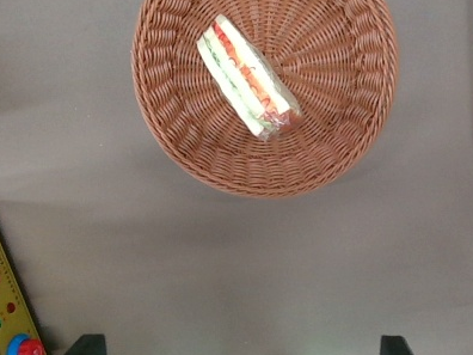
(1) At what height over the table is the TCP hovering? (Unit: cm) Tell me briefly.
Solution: The tool tip's height over the table is 44.8 centimetres.
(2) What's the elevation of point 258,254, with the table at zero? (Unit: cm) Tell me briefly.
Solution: Point 258,254 is 0.0 centimetres above the table.
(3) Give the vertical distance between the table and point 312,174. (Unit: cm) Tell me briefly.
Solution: Relative to the table, the height of point 312,174 is 4.5 centimetres.
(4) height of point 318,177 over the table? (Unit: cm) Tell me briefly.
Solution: Measured up from the table, point 318,177 is at 5.1 centimetres.
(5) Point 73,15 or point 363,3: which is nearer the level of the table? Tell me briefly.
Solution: The one that's lower is point 73,15.
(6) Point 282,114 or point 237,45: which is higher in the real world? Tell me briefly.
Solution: The one that's higher is point 282,114.
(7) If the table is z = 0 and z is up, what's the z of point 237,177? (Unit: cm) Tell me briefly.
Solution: Measured up from the table, point 237,177 is at 4.1 centimetres.
